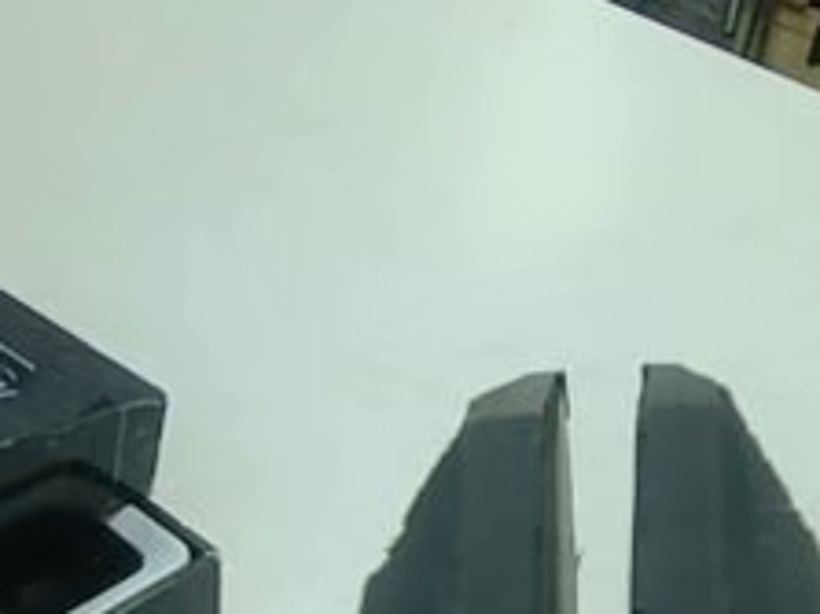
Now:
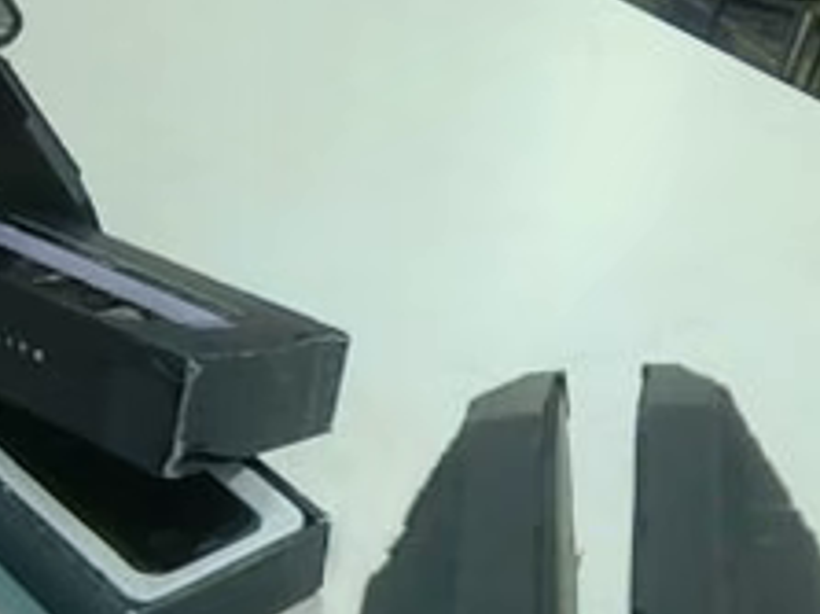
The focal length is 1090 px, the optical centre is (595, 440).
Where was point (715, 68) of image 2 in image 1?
[649, 37]
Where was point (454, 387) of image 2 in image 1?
[364, 392]
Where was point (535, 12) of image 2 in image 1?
out of view
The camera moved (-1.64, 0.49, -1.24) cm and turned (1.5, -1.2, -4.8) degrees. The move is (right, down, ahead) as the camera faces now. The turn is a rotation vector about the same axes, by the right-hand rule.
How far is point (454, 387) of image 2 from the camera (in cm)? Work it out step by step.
Match in image 1: (364, 392)
Lens distortion: small
Without the rotation = (364, 392) rotated by (-1.5, 1.2, 4.8) degrees = (392, 403)
Shift in x = 392 - 454 = -62 px
Pixels from centre = 392 - 595 = -203 px
Depth = (focal length · move right - pixels from centre · move ahead) / shift = (1090 · (-1.64) - (-203) · (-1.24)) / (-62) = (-1787.6 - 251.72) / (-62) = -2039.32 / (-62) = 32.9 cm
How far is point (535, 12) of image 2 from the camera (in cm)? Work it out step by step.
Match in image 1: out of view, so can't triangulate
Depth ≈ 65.8 cm
